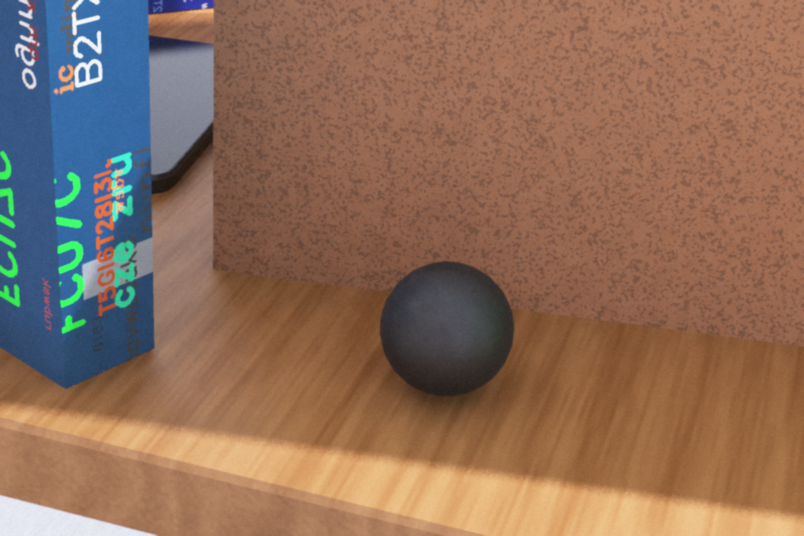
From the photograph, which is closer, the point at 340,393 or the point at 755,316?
the point at 340,393

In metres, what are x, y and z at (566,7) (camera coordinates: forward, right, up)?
(0.487, 0.053, 0.084)

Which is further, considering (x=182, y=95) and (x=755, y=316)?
(x=182, y=95)

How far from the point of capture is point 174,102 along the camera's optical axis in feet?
2.195

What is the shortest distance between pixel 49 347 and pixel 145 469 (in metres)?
0.054

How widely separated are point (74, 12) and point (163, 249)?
0.153m

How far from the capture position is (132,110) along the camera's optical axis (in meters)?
0.455

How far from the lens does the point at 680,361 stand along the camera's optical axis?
51.5 centimetres

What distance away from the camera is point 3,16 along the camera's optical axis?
0.432 m

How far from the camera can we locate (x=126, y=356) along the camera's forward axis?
19.33 inches

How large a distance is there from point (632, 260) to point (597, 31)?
0.084 m

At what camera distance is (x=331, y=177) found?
20.77 inches

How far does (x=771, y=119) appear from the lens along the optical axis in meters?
0.493

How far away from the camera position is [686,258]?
521mm

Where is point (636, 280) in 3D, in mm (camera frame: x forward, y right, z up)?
(527, 82, -4)

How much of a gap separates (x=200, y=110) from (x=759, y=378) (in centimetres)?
28.0

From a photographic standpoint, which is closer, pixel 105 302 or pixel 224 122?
pixel 105 302
